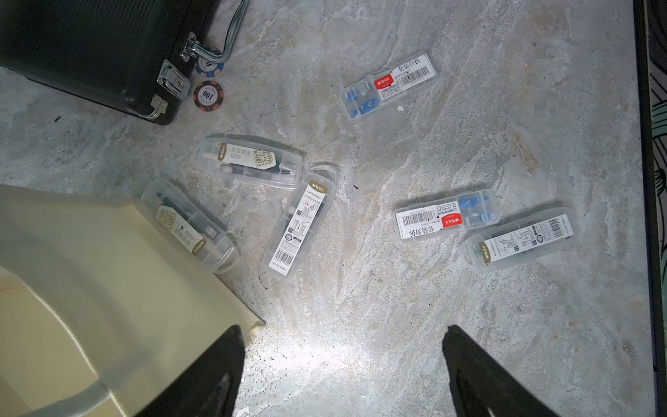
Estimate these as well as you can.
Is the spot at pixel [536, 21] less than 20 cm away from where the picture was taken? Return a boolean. False
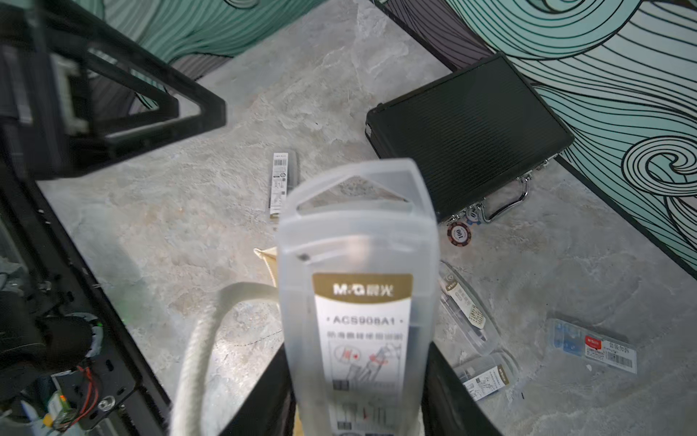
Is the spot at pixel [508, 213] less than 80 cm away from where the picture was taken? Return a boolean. True
